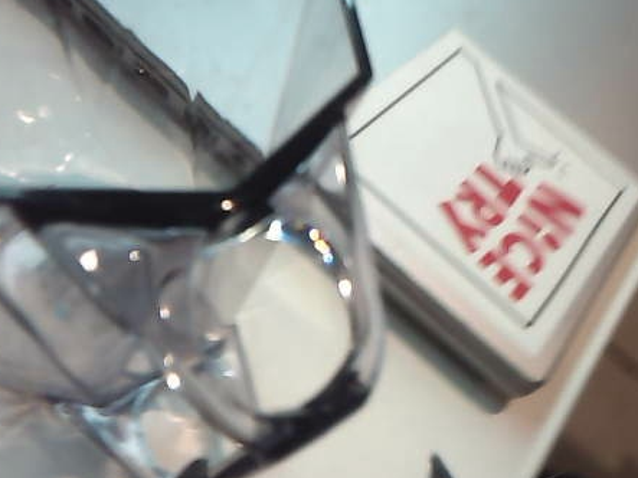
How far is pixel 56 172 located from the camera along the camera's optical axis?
0.627 feet

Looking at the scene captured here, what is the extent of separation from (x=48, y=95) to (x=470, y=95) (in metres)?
0.134

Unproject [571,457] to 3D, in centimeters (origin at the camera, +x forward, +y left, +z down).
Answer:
(109.3, -42.9, 37.2)

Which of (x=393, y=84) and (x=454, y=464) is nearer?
(x=454, y=464)

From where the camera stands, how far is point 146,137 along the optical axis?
20.5 centimetres

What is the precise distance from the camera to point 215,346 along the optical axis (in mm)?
174

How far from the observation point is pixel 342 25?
0.223 m

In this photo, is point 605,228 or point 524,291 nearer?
point 524,291

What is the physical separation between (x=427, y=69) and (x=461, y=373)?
10.5cm

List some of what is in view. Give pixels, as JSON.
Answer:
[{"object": "cup", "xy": [127, 290]}]

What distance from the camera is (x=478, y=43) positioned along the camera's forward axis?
239 millimetres

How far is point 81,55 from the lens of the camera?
0.700 feet

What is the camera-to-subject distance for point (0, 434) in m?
0.156

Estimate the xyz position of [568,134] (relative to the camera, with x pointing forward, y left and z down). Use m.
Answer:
(0.227, -0.089, -0.038)

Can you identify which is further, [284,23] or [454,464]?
[284,23]

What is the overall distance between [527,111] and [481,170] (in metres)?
0.038

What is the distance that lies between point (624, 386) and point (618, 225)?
112.5 centimetres

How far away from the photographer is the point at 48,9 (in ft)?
0.716
